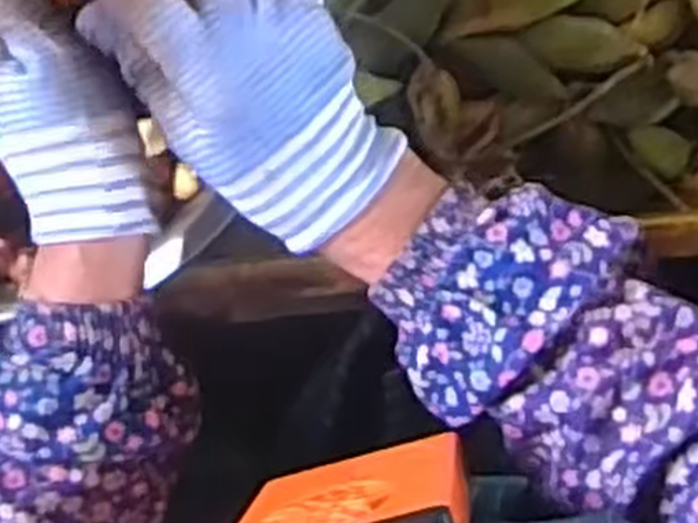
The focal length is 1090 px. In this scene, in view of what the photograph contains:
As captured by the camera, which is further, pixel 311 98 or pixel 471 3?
pixel 471 3

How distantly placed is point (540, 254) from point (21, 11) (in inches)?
8.57

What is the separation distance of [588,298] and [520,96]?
25.7cm

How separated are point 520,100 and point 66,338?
33.3cm

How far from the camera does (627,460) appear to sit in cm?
40.6

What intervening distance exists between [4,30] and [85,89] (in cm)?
3.8

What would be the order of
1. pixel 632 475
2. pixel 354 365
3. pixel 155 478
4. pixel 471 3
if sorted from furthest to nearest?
1. pixel 471 3
2. pixel 354 365
3. pixel 155 478
4. pixel 632 475

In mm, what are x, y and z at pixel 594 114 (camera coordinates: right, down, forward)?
(143, -85, 647)

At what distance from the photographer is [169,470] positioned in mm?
476

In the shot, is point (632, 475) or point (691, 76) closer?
point (632, 475)

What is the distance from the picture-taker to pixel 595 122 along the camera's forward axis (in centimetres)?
64.9

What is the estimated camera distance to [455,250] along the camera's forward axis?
0.425 metres

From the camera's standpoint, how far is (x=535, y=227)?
1.395 ft

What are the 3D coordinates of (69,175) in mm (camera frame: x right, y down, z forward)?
(-109, -34, 426)

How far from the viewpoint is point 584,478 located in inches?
16.43

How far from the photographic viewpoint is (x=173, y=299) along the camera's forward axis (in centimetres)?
58.9

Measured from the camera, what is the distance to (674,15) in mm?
665

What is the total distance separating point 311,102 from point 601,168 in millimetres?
285

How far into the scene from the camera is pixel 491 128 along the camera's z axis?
2.182 ft

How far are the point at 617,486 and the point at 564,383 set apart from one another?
43mm

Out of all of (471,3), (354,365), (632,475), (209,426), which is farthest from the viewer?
(209,426)

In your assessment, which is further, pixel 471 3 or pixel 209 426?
pixel 209 426

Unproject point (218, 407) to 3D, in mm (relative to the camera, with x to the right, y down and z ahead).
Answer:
(-102, 114, 847)
